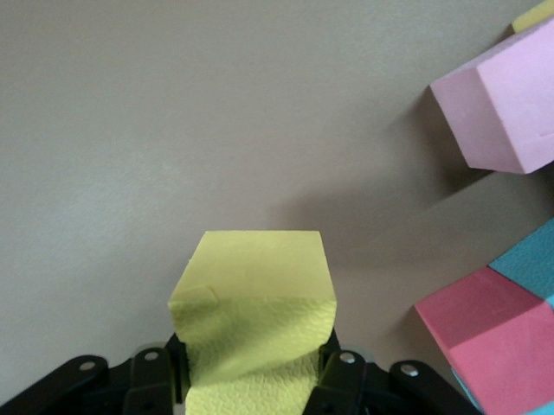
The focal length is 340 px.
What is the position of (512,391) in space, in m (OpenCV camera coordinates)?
(0.135, 0.105, 0.194)

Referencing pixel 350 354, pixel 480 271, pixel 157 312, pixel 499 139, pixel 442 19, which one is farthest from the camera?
pixel 157 312

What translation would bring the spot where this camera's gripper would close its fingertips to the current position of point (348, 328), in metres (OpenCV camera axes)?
(0.063, 0.028, 0.092)

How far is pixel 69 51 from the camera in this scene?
22.8 centimetres

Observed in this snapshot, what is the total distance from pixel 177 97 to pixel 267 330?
17.7 centimetres

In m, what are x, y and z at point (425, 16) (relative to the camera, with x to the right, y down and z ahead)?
(0.093, -0.125, 0.213)

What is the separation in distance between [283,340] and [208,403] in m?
0.042

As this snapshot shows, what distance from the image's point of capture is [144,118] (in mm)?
234

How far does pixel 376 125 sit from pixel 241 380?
6.98 inches

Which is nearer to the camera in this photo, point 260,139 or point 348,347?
point 260,139

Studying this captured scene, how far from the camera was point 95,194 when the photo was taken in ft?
0.810

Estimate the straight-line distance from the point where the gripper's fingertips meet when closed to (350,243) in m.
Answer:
0.107

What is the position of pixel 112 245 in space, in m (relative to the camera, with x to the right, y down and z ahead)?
(-0.127, 0.026, 0.254)

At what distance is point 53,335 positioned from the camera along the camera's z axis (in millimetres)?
272

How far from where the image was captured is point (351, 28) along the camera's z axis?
0.216 meters

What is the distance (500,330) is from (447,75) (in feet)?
0.499

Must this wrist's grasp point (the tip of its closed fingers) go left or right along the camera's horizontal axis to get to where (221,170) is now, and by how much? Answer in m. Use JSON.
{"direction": "left", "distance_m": 0.031}

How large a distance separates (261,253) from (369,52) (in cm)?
15.7

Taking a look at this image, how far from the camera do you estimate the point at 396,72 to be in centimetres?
22.0

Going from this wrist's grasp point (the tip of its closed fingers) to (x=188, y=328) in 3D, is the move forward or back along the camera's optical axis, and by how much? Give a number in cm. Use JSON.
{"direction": "back", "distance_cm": 4.4}

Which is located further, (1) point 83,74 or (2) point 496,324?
(1) point 83,74

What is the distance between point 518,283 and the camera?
0.682 feet

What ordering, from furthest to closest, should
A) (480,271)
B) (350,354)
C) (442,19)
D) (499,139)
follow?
(480,271), (442,19), (499,139), (350,354)

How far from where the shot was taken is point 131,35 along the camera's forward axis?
8.82 inches

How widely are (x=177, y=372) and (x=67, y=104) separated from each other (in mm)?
208

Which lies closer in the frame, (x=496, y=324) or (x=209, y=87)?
(x=496, y=324)

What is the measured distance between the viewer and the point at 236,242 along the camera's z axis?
0.157 m
